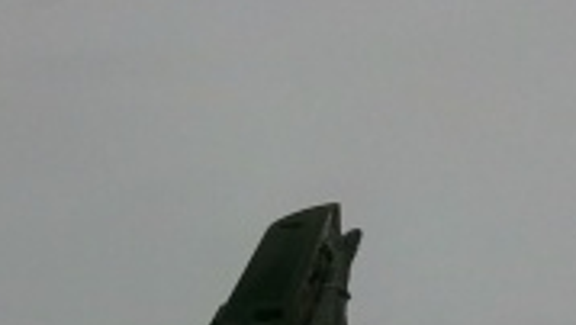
Need depth of the surface at <381, 236> from the camera. Report lengths in cm. It's 19.9 cm away.
How far does the camera sit from the surface at <120, 46> in cm? About 26.8 cm.
Which one's further back, the surface at <239, 323> or the surface at <117, 59>? The surface at <117, 59>, it's more distant.
Of the surface at <410, 104> and the surface at <213, 294>, which lies nearer to the camera? The surface at <213, 294>.
please estimate depth for the surface at <233, 40>
Report lengths in cm. Maybe 27.0 cm.
